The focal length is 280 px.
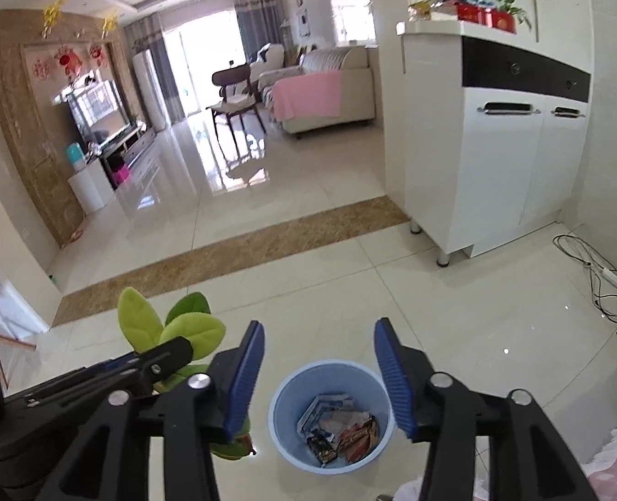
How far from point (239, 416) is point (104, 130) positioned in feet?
14.22

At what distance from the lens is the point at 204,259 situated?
129.9 cm

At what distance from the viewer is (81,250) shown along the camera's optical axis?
5.535ft

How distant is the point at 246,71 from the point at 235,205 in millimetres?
1649

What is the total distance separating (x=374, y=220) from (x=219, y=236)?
78.9 cm

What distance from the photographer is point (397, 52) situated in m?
0.83

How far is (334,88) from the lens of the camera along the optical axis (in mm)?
2096

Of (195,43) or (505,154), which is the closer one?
(505,154)

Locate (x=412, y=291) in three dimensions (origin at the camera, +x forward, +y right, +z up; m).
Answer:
(0.969, 0.378, -0.148)

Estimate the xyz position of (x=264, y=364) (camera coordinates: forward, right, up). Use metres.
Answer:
(0.846, -0.144, -0.366)

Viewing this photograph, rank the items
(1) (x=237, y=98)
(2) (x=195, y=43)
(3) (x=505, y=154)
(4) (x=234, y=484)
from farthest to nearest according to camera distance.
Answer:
(2) (x=195, y=43)
(1) (x=237, y=98)
(3) (x=505, y=154)
(4) (x=234, y=484)

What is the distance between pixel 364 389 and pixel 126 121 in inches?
188.07

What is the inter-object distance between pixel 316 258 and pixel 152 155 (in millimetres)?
3161

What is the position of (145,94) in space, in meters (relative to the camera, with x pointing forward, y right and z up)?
(3.940, -3.009, 2.869)

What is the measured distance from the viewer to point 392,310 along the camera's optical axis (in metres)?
0.93

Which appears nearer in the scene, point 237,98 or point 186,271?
point 186,271

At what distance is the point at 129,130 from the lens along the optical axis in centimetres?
319.3

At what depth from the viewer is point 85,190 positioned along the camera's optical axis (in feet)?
6.87

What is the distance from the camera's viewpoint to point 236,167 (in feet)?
7.01

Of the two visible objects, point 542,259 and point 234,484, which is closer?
point 234,484

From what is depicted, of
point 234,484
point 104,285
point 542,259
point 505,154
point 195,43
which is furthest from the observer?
point 195,43

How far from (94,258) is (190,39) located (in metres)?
4.76

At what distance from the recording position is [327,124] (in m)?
2.31
